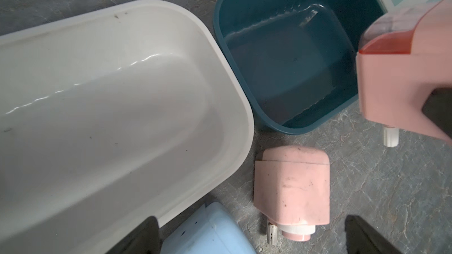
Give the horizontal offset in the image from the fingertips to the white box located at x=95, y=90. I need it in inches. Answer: 6.3 to the left
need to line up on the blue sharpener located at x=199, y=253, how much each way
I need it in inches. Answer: 1.4 to the left / 1.9 down
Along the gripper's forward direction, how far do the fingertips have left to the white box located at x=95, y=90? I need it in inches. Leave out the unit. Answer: 4.9
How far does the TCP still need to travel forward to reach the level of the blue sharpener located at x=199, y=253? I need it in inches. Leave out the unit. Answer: 0.6
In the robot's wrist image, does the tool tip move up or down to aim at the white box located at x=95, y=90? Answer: up
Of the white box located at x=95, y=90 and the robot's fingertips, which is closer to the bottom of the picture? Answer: the robot's fingertips
